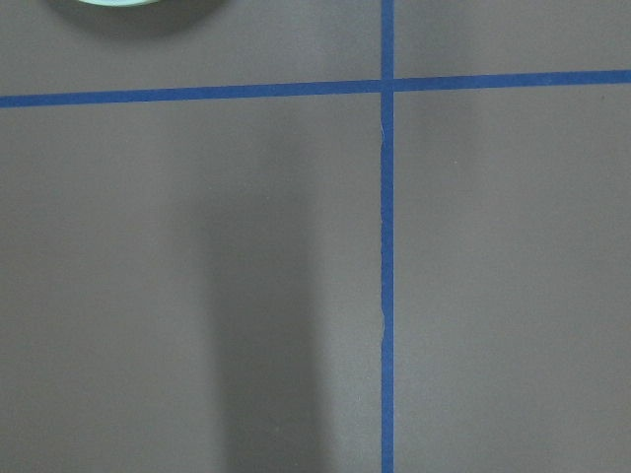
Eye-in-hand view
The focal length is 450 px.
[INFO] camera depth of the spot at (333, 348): 38.4 centimetres
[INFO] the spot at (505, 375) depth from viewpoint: 37.2 centimetres
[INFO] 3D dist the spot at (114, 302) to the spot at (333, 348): 19.6 centimetres
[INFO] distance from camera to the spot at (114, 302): 39.9 centimetres
